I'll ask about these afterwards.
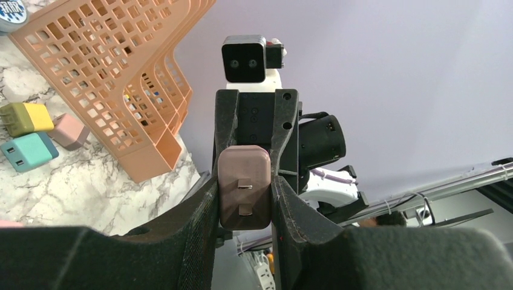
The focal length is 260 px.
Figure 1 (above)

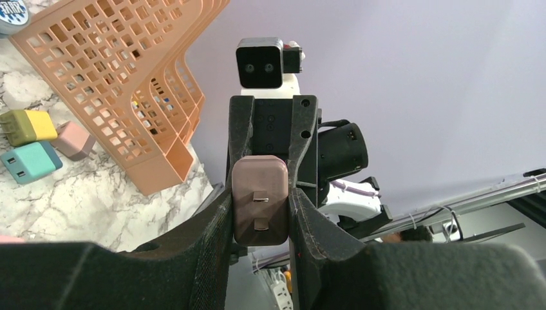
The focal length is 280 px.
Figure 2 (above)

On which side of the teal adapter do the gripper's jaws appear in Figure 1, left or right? right
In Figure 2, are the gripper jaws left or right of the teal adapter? right
